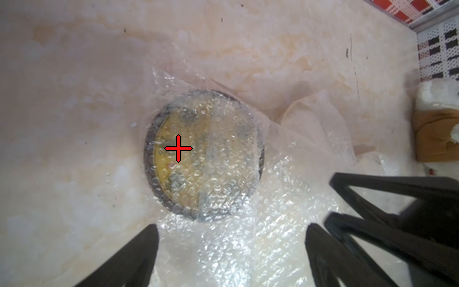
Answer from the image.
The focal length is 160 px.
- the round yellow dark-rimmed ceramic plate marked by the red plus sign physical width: 0.161 m
